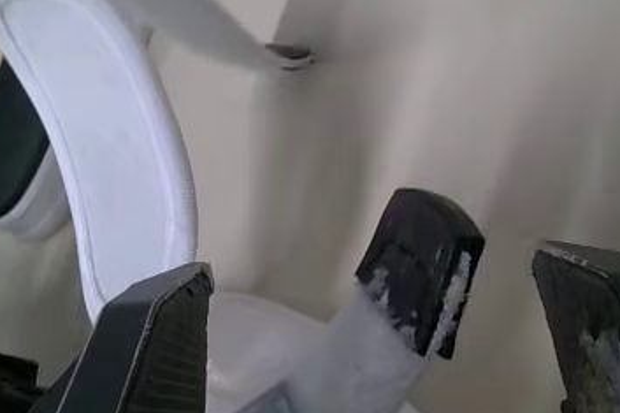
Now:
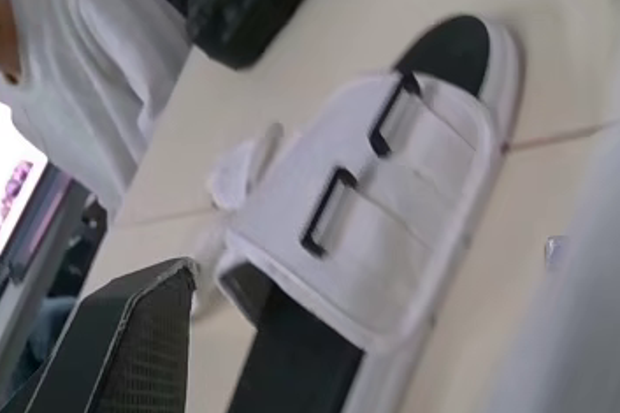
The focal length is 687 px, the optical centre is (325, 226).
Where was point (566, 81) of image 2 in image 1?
out of view
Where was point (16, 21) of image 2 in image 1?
out of view
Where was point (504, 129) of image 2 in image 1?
out of view
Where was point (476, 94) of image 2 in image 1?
out of view
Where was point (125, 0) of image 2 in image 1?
out of view
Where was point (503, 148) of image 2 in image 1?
out of view
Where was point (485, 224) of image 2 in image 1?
out of view
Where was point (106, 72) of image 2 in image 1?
out of view
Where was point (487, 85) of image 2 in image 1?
out of view
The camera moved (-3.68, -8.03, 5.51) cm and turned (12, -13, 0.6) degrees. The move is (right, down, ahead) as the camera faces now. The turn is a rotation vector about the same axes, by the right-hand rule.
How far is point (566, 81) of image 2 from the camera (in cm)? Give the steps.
Match in image 1: out of view, so can't triangulate
Depth by eye ≈ 26.6 cm
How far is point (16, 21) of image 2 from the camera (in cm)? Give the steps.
Match in image 1: out of view, so can't triangulate
Depth by eye ≈ 97.8 cm
